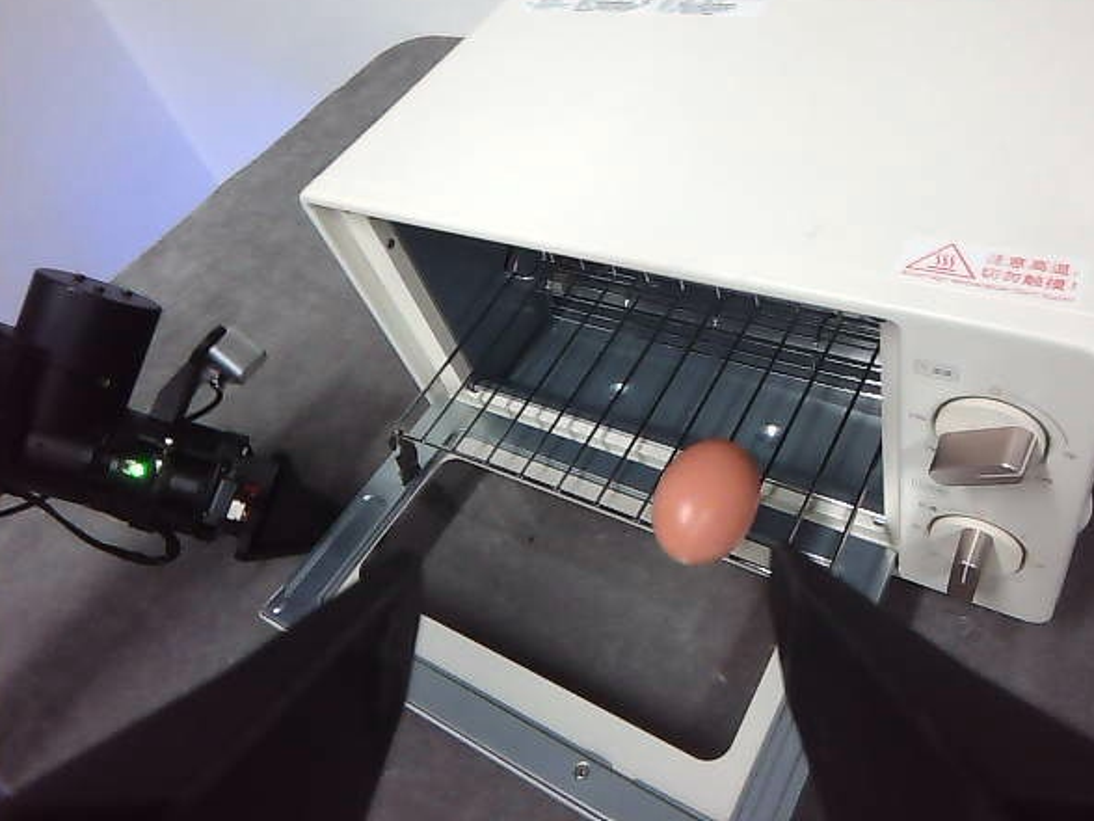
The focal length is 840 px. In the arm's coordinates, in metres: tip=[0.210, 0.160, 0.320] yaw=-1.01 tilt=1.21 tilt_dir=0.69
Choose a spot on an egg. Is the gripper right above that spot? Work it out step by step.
Egg: pixel (704, 503)
Spot straight below the gripper: below the picture
Offset right in the picture ≈ -0.010 m
Offset up in the picture ≈ 0.157 m
Picture right, in the arm's axes = (cos(yaw), sin(yaw)) = (cos(-1.01), sin(-1.01)) = (0.532, -0.847)
Picture up, in the arm's axes = (-sin(yaw), cos(yaw)) = (0.847, 0.532)
Move = offset right × picture right + offset up × picture up = -0.010 × (0.532, -0.847) + 0.157 × (0.847, 0.532) = (0.128, 0.092) m
New position = tip + move = (0.210, 0.160) + (0.128, 0.092) = (0.338, 0.252) m
Length of the move = √(0.128² + 0.092²) = 0.158 m
Lined up (within 0.02 m)? 0.158 ≥ 0.02, so no
